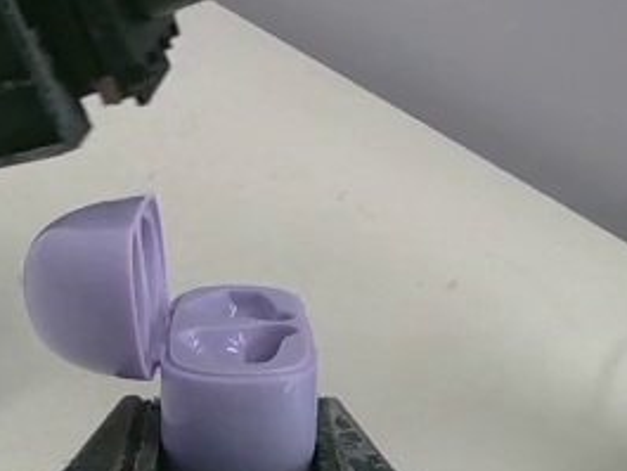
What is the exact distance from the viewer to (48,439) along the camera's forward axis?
0.36 meters

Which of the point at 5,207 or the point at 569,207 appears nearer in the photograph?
the point at 5,207

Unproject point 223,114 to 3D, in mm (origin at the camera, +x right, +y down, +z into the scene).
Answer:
(-64, -83, 654)

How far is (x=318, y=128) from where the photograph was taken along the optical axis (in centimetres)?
69.5

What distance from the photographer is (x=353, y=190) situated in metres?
0.64

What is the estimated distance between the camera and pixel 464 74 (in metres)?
0.79

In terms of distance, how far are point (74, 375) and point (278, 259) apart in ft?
0.55

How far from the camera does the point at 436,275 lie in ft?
1.93

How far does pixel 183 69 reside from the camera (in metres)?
0.69

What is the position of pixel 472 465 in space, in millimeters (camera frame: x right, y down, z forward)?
(77, 113, 454)

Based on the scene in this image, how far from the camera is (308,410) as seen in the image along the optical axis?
0.12 m

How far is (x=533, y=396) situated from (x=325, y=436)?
424 mm

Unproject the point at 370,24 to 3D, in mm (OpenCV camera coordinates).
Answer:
(47, -178, 811)

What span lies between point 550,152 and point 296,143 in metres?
0.24

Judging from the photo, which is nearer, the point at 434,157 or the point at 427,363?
the point at 427,363

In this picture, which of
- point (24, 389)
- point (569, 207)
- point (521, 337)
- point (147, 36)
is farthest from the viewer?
point (569, 207)

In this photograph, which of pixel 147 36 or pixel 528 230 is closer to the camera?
pixel 147 36

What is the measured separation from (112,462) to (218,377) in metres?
0.02

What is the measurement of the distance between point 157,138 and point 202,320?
0.48 meters

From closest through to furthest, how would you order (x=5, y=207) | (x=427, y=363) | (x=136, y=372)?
(x=136, y=372) → (x=5, y=207) → (x=427, y=363)

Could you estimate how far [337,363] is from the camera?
478 millimetres

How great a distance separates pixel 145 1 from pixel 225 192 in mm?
287

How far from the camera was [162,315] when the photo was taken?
0.415 feet
